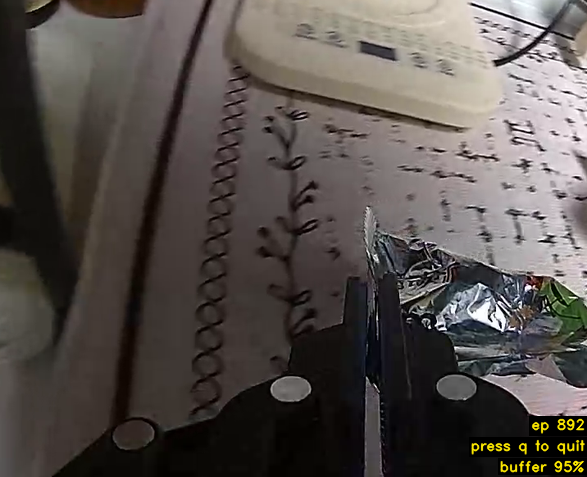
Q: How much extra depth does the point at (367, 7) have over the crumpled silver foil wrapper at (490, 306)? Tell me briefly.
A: 16.0 cm behind.
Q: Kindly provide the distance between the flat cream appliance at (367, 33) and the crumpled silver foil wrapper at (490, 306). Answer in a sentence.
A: They're about 20.9 cm apart.
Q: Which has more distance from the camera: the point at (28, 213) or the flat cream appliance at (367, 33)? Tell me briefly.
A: Probably the flat cream appliance at (367, 33).
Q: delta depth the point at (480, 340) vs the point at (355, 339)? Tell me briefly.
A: Roughly 4.7 cm farther from the camera.
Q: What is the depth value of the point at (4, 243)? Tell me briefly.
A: 13.4 cm.
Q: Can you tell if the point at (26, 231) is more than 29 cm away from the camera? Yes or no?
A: no
